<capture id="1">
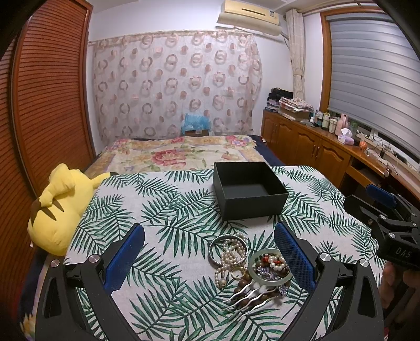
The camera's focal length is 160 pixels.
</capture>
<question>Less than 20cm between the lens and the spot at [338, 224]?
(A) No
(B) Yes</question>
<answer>(A)</answer>
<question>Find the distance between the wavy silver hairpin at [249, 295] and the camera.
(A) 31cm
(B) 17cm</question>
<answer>(B)</answer>
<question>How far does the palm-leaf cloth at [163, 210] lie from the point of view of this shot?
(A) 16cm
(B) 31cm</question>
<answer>(B)</answer>
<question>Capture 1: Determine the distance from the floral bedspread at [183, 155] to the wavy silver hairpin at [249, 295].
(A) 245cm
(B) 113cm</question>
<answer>(B)</answer>
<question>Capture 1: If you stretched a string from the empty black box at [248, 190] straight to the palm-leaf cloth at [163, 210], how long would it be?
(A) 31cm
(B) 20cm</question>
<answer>(B)</answer>
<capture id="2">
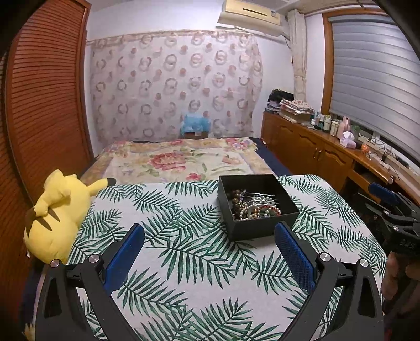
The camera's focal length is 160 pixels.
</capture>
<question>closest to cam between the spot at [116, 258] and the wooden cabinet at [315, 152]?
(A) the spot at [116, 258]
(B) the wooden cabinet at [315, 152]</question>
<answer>(A)</answer>
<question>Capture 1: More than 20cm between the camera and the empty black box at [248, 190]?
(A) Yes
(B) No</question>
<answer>(A)</answer>
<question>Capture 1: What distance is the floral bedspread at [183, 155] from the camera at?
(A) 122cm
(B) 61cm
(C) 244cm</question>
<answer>(A)</answer>
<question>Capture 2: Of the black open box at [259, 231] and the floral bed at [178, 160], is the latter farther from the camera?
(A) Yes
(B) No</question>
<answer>(A)</answer>
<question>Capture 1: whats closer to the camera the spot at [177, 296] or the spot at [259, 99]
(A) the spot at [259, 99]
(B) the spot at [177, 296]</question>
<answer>(B)</answer>
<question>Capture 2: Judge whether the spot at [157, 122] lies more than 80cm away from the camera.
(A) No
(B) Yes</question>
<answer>(B)</answer>
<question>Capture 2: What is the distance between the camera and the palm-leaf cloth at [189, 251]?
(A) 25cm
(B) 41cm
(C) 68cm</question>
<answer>(A)</answer>
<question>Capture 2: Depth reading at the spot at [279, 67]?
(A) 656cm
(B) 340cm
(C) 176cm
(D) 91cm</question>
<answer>(C)</answer>
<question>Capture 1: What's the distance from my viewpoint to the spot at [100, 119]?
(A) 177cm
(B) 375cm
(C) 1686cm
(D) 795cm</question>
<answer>(A)</answer>
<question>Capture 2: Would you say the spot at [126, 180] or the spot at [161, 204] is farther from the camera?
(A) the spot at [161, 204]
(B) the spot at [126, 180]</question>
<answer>(B)</answer>
